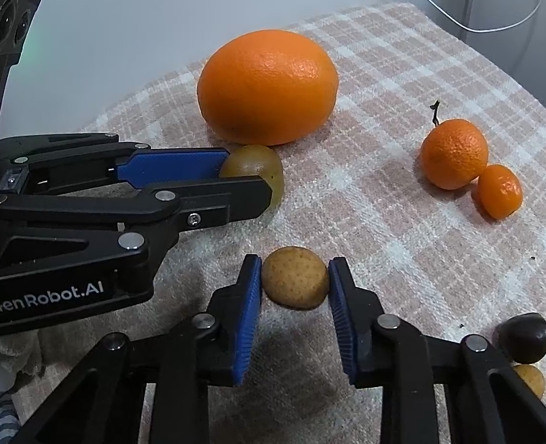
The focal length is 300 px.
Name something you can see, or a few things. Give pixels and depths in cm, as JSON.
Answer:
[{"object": "tan speckled fruit", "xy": [295, 284], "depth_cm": 11.0}, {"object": "dark round fruit", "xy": [524, 335], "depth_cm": 8.2}]

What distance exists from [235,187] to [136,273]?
0.057 metres

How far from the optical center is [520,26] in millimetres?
224

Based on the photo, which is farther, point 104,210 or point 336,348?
point 336,348

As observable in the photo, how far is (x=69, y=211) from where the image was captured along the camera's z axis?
0.073 meters

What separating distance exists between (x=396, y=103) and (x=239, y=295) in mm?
153

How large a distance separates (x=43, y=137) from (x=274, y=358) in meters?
0.155

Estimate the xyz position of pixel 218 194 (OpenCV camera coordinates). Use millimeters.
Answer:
(-21, -10, 111)

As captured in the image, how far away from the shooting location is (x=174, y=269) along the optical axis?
0.138 m

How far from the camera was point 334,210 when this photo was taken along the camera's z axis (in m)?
0.141

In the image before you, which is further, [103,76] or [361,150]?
[103,76]

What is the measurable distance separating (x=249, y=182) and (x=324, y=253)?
4.7cm

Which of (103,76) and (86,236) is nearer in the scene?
(86,236)

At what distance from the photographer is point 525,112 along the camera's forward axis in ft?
0.487

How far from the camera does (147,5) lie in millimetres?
164

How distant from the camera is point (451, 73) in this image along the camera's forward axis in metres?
0.175

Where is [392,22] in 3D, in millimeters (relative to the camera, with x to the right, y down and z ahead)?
(109, -182, 213)

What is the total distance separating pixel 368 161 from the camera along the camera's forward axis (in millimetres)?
152
